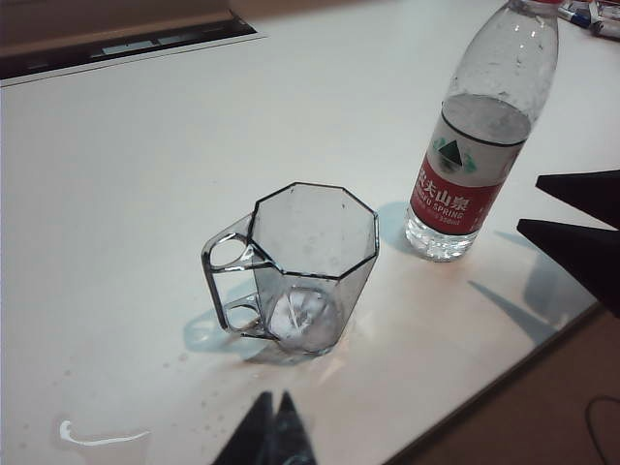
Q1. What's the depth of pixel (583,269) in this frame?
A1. Roughly 295 millimeters

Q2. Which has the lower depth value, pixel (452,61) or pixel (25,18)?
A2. Pixel (25,18)

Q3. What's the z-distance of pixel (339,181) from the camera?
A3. Roughly 451 millimeters

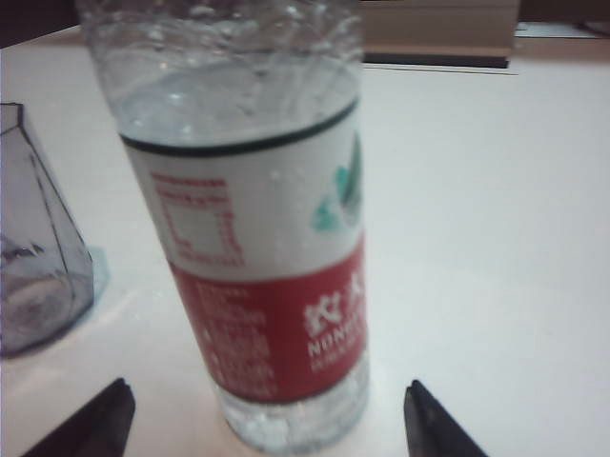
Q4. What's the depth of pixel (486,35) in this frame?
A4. Roughly 555 millimeters

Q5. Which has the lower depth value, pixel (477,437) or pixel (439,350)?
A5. Pixel (477,437)

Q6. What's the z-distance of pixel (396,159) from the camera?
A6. Roughly 346 millimeters

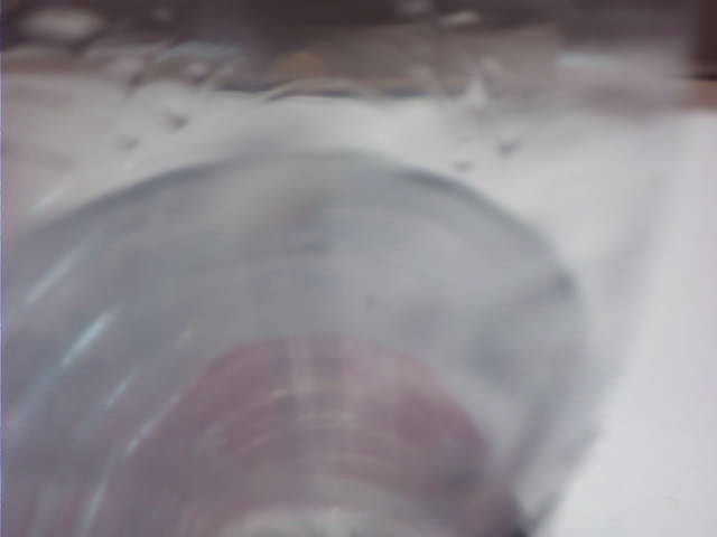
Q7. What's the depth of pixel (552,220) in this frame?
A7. Roughly 309 millimeters

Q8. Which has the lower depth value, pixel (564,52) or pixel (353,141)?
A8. Pixel (353,141)

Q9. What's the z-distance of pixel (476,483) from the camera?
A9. Roughly 171 millimeters

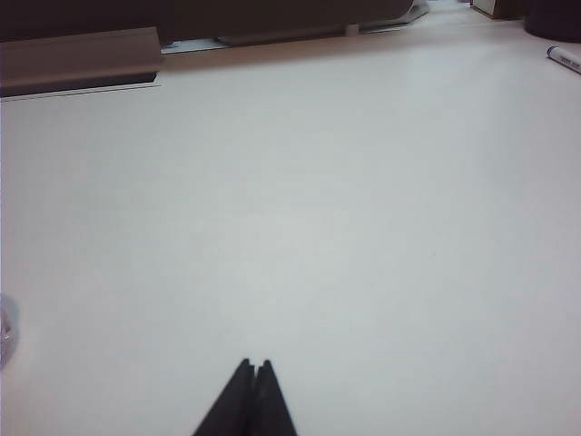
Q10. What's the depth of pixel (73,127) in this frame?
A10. Roughly 509 millimeters

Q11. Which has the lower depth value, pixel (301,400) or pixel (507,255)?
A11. Pixel (301,400)

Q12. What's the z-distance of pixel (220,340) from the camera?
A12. Roughly 245 millimeters

